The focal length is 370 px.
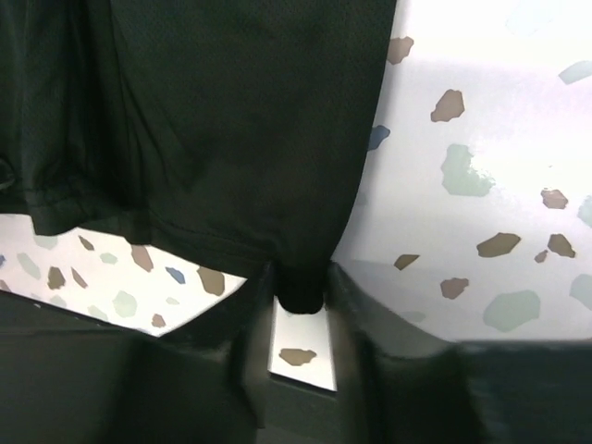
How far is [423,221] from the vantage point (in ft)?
0.430

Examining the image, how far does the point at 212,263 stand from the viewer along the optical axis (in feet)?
0.537

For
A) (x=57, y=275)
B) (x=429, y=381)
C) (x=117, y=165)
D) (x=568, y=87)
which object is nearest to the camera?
(x=429, y=381)

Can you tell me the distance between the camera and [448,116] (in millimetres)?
115

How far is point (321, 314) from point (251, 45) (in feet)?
0.364

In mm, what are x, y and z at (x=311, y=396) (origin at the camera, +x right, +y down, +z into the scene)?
(4, 85, 182)

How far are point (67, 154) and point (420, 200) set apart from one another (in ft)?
0.421

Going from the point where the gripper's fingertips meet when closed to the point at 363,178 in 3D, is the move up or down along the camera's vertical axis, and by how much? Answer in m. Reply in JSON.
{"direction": "up", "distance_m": 0.036}

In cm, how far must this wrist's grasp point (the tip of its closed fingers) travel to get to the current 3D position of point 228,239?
3.3

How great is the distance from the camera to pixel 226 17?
12.0 cm

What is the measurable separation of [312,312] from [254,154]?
6.9 cm

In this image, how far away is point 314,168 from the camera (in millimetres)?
129

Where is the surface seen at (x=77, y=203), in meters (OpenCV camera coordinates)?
(-0.084, -0.009, 0.134)

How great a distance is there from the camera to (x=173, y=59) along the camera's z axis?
0.130m

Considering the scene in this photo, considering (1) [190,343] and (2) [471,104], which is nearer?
(1) [190,343]

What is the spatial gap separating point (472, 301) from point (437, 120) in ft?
0.226

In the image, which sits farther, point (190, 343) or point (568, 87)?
point (568, 87)

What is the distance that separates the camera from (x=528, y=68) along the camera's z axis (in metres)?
0.103

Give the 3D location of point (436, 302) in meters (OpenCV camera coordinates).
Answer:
(0.052, 0.029, 0.142)

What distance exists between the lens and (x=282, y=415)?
0.637 feet

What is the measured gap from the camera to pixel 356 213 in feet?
0.452

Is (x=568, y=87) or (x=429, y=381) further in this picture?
(x=568, y=87)

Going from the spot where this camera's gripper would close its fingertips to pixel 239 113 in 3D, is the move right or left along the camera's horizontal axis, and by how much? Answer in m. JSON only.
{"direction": "left", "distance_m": 0.022}

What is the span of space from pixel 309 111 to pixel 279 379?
0.135 meters

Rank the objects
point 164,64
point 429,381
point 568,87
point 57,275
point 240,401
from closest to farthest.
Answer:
point 429,381 → point 240,401 → point 568,87 → point 164,64 → point 57,275

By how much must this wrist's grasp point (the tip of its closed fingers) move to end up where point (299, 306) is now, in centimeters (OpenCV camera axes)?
(0.0, 1.5, 0.3)

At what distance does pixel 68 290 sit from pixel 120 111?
12.9 cm
